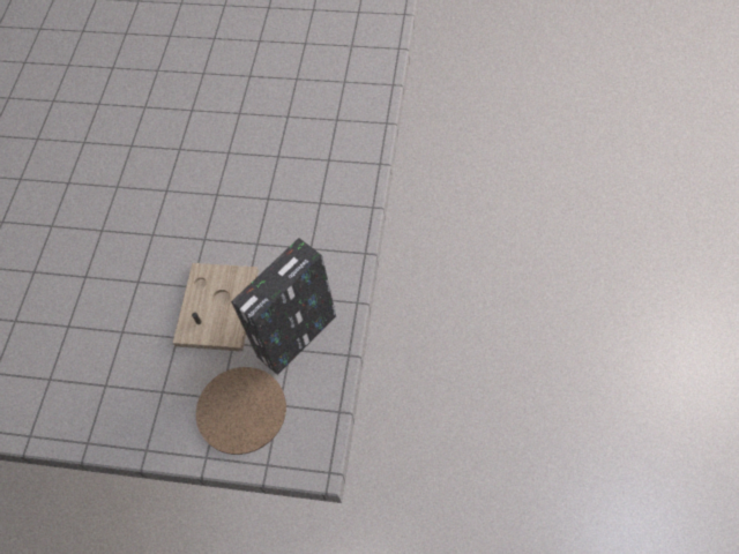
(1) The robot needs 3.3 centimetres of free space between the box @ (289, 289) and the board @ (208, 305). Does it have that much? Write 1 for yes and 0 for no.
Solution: 0
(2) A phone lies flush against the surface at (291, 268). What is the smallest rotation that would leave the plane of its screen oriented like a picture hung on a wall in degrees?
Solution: 90
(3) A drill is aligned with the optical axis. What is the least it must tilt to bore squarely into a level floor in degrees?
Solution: 29
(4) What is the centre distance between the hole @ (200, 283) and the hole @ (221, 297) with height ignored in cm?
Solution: 3.0
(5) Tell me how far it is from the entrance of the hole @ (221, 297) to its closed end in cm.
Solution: 0.6
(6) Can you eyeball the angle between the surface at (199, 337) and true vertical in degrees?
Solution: 90
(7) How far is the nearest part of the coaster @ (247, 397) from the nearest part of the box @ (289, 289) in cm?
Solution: 0.5
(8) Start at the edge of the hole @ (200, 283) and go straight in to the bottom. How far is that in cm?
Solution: 0.4
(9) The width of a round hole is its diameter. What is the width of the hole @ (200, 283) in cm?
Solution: 1.4
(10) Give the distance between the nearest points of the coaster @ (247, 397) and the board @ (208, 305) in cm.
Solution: 1.8
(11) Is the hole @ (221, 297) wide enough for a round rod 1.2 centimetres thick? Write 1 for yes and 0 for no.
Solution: 1
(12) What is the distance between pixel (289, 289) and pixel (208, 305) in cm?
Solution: 16.1
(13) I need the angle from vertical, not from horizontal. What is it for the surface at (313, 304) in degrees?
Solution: 0
